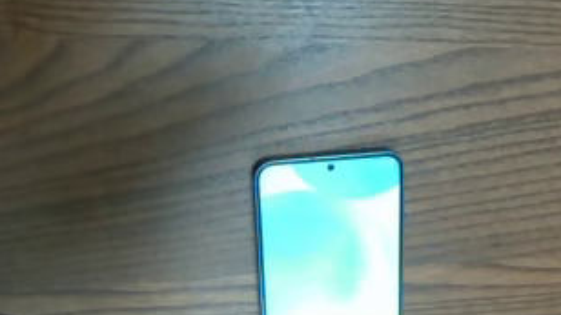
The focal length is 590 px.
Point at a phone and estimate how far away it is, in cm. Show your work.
Pixel: (326, 195)
Edges: (261, 297), (401, 289)
Size in pixels = sqrt((401 - 261)**2 + (297 - 289)**2) = 140 px
True size ~ 7.5 cm
Distance from the camera = focal length * true size / size in pixels = 590 * 7.5 / 140 = 31.6 cm
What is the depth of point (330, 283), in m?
0.306
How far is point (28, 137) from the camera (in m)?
0.266
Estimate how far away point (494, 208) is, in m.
0.328
